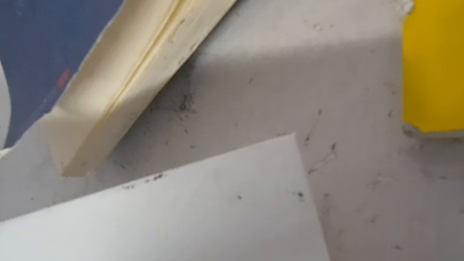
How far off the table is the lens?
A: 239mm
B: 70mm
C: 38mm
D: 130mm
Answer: D
